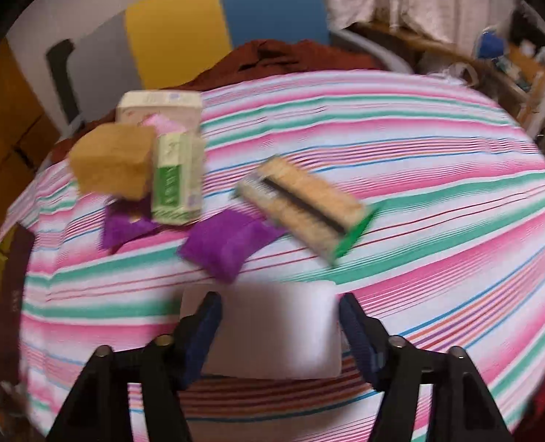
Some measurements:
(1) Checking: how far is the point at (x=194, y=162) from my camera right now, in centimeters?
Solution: 16
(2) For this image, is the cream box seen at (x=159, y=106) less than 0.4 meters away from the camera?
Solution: yes
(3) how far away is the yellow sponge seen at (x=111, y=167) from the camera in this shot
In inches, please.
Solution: 5
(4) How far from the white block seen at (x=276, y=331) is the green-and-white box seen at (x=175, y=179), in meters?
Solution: 0.13
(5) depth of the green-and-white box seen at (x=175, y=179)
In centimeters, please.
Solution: 16
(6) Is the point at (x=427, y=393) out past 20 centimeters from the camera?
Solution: no
